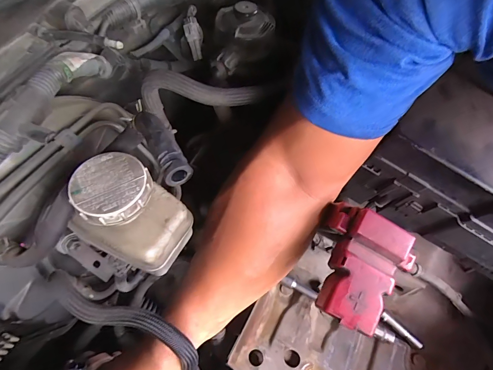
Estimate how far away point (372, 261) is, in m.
0.258
